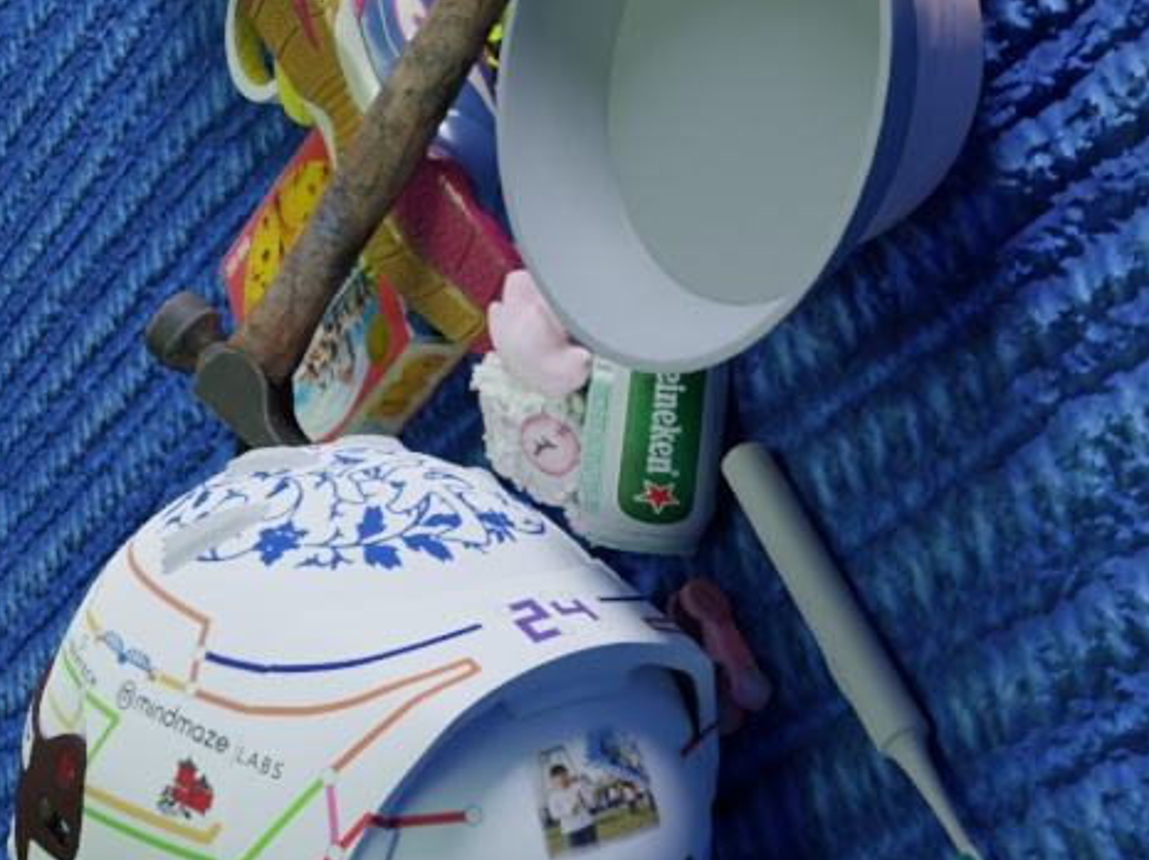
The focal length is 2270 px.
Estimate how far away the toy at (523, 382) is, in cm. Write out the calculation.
Edges: (520, 269), (575, 527)
Real span: about 10.8 cm
Span in pixels = sqrt((575 - 520)^2 + (527 - 269)^2) = 264 px
Depth = focal length * real span / span in pixels = 2270 * 10.8 / 264 = 92.9 cm
